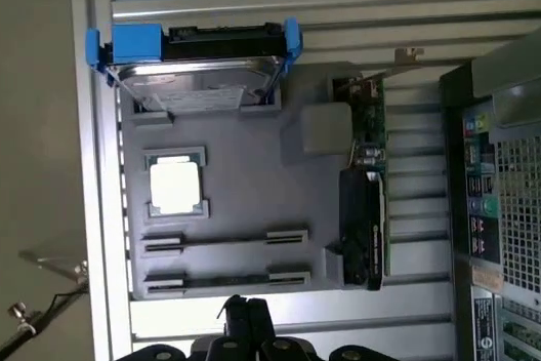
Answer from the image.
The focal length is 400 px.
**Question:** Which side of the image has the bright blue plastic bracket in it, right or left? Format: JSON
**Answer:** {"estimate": "left"}

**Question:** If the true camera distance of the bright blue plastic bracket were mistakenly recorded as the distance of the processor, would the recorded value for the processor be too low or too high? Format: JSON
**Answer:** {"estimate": "too low"}

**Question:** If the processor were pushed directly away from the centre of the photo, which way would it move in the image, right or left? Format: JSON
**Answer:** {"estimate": "left"}

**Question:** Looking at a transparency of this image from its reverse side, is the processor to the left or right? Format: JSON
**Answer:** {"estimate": "right"}

